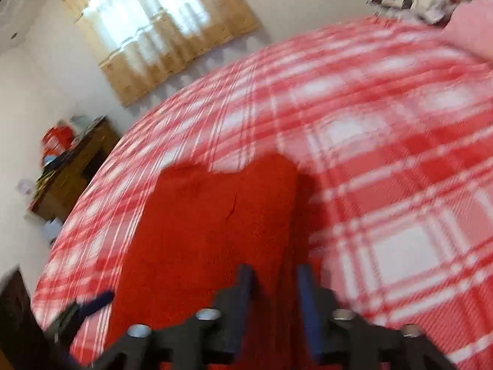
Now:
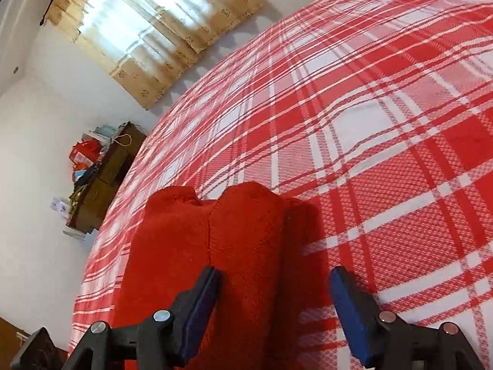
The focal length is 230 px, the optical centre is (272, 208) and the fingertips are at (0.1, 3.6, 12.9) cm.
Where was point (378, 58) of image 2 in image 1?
[362, 89]
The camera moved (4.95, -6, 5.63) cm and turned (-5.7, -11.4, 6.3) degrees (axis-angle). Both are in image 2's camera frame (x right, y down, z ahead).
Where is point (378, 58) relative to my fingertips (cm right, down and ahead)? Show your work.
Same point in image 1: (362, 89)
Lens distortion: too large to triangulate
Depth by eye ≈ 17.0 cm
Right of the camera ≈ 10.3 cm
Down from the camera ≈ -14.6 cm
From the fingertips = (right, down, depth) − fingertips = (10.3, -14.6, 17.0) − (0.1, 3.6, 12.9) = (10.2, -18.2, 4.1) cm
Would the fingertips close on that exact spot? no
